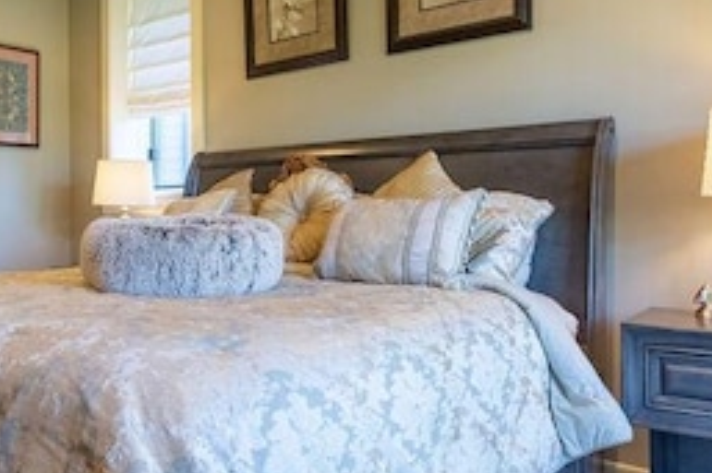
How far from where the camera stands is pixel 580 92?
3140 millimetres

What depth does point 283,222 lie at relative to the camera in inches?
125

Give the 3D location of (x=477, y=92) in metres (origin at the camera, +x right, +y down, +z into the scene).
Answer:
(0.47, -0.61, 3.35)

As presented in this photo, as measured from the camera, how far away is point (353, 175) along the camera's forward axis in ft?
11.6

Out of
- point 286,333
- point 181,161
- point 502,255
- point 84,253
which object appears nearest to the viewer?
point 286,333

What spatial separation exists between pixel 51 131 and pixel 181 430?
413 cm

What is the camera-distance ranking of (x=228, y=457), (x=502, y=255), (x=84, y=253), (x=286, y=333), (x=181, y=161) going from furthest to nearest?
(x=181, y=161) → (x=502, y=255) → (x=84, y=253) → (x=286, y=333) → (x=228, y=457)

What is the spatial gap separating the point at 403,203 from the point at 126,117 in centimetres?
258

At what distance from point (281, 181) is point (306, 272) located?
2.03 ft

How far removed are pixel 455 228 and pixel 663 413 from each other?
0.80 metres

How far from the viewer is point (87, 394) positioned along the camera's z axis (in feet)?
4.02

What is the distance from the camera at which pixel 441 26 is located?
3.40m

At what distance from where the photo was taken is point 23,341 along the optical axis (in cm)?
144

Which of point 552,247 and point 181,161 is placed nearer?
point 552,247

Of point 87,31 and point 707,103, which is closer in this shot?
point 707,103

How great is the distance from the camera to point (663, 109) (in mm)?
2986

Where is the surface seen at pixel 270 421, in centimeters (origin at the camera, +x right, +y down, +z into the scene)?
(-16, 32, 129)

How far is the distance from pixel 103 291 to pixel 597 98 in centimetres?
202

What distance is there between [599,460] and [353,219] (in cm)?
128

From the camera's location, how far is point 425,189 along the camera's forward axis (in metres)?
3.05

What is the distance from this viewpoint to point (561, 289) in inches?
119

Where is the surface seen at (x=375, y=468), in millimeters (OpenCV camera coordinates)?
(22, 456, 1514)

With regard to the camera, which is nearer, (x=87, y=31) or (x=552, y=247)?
(x=552, y=247)
